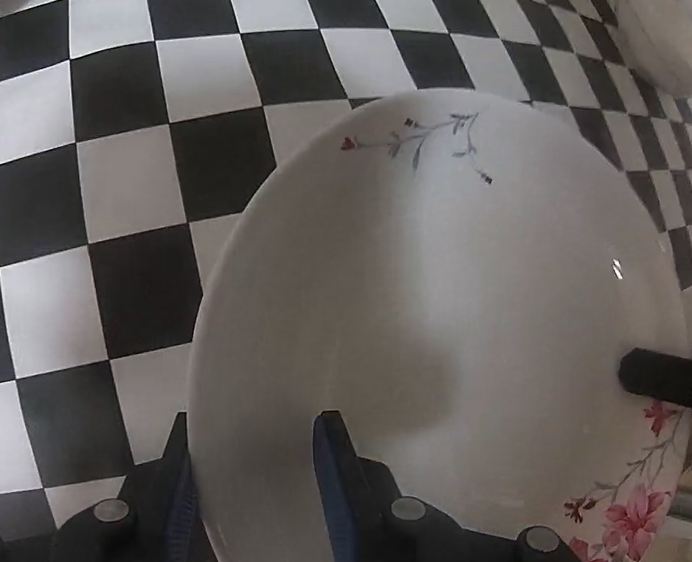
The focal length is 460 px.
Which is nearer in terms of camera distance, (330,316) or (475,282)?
(330,316)

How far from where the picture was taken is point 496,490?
19.4cm

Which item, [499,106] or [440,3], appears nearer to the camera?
[499,106]

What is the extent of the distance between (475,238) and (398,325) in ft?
0.185

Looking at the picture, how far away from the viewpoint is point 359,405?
0.180 metres

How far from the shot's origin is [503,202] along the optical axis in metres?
0.207

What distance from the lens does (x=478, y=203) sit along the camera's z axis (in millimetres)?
204

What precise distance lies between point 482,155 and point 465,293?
0.064 metres

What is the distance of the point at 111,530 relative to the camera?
0.069 meters

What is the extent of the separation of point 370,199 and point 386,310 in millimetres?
47

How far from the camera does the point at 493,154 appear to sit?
0.643ft

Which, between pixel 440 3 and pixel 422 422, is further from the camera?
pixel 440 3

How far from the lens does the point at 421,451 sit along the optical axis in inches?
7.38

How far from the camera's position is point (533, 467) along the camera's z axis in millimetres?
201

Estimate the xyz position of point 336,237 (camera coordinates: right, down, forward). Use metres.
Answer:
(-0.003, -0.016, 0.172)

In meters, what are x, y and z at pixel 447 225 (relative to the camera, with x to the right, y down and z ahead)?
(0.046, -0.025, 0.200)

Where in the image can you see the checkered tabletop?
(105, 136)
